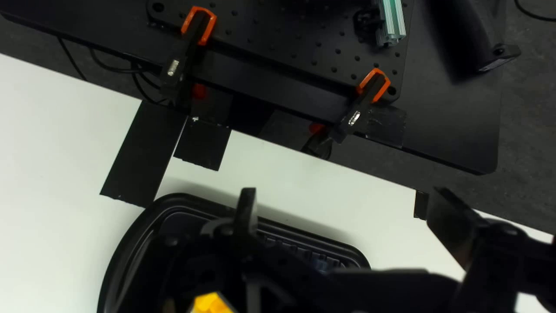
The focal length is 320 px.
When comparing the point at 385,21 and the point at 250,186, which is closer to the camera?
the point at 250,186

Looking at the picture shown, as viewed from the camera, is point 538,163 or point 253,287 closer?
point 253,287

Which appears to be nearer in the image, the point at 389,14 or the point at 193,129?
the point at 193,129

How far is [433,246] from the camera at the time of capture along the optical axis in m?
0.383

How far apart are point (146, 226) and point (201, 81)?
16.2cm

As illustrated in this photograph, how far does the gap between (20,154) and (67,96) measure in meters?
0.070

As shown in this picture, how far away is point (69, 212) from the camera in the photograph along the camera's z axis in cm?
30.3

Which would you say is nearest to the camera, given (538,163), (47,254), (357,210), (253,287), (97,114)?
(253,287)

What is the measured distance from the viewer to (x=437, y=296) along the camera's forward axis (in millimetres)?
86

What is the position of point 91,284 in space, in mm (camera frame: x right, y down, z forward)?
(-173, 118, 293)

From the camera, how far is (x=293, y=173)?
0.363 m

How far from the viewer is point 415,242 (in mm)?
379

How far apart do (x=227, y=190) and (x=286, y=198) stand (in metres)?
0.065

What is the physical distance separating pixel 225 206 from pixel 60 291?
16.3 cm

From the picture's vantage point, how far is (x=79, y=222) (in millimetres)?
303

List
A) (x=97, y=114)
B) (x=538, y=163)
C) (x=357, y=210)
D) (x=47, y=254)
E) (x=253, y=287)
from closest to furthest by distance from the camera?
(x=253, y=287) → (x=47, y=254) → (x=97, y=114) → (x=357, y=210) → (x=538, y=163)

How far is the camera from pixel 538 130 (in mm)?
1396

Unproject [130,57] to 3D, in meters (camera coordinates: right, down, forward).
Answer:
(-0.158, -0.106, 0.339)

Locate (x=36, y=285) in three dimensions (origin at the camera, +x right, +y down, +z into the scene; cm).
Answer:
(-21.5, 11.4, 28.4)

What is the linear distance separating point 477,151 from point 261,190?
28.4 cm

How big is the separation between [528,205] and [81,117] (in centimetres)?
156.9

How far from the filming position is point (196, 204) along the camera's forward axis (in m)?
0.302

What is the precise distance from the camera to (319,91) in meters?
0.374
